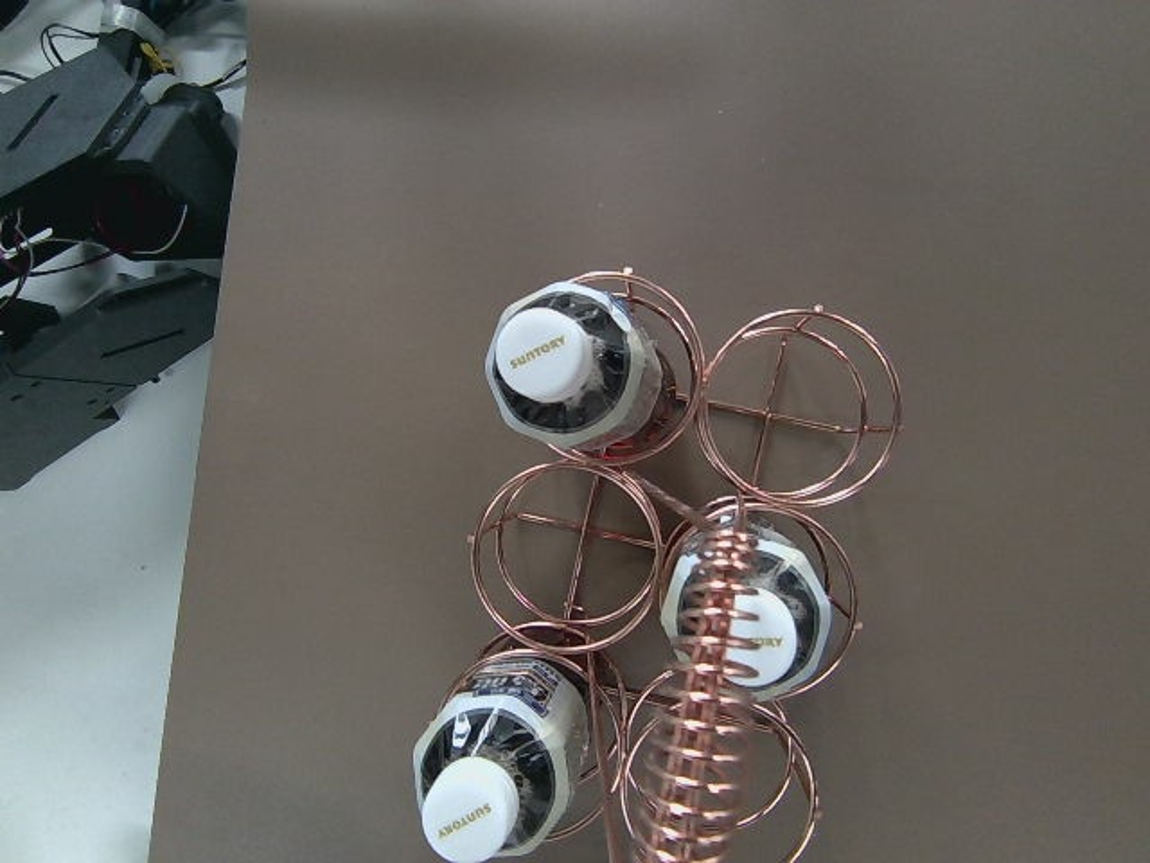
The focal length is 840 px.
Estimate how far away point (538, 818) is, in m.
0.317
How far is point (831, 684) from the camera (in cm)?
47.8
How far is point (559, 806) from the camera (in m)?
0.322
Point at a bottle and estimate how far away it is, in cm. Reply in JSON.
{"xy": [496, 759], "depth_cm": 30.7}
